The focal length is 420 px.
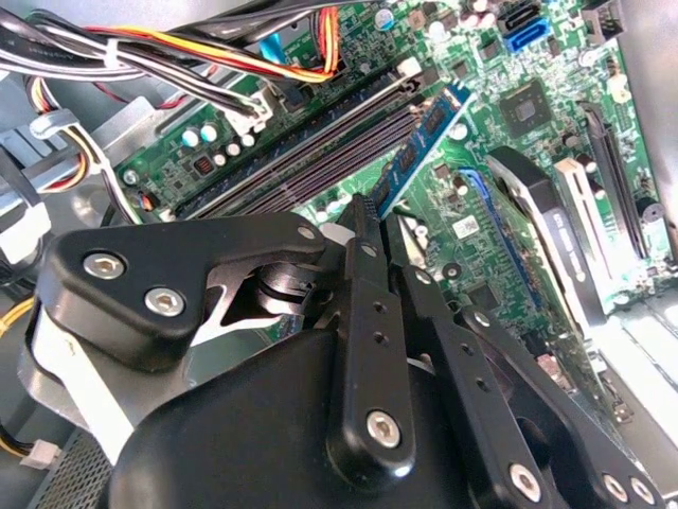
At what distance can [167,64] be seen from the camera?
0.148 metres

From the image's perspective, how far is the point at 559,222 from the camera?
0.530 ft

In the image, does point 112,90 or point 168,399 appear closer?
point 168,399

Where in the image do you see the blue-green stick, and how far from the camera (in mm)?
[423, 150], 150 mm

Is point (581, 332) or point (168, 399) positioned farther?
point (581, 332)

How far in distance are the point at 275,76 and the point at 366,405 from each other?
0.130 metres

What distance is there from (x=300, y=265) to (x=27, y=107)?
183mm

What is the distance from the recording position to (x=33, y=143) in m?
0.216

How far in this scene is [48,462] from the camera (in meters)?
0.216

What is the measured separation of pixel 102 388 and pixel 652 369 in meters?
0.279

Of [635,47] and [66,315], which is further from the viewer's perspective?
[635,47]

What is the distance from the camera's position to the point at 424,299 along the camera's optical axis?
116 mm

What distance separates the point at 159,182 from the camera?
8.87 inches

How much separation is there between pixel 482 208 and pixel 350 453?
0.652 ft

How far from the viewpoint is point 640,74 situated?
198mm

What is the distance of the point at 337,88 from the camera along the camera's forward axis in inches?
7.90

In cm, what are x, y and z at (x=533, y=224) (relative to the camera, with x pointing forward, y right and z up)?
(16.6, 7.8, 1.1)

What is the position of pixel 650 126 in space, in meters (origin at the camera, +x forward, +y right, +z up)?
(0.211, 0.160, 0.063)
